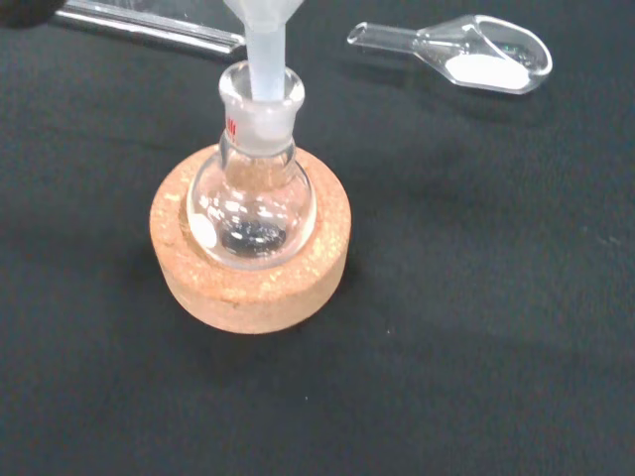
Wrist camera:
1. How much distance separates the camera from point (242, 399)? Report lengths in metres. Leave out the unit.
0.229
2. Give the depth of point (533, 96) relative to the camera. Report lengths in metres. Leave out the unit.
0.324
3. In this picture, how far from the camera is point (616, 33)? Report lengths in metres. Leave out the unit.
0.356
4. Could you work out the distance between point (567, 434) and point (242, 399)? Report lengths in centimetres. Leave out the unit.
12.3
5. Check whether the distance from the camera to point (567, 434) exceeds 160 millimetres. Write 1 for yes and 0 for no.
1
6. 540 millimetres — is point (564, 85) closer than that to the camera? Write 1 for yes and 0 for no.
1
